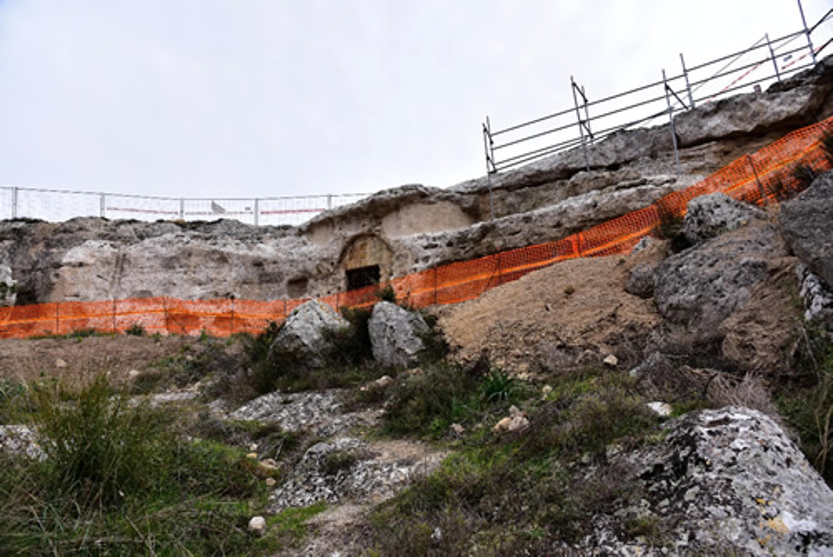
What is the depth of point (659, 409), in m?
3.959
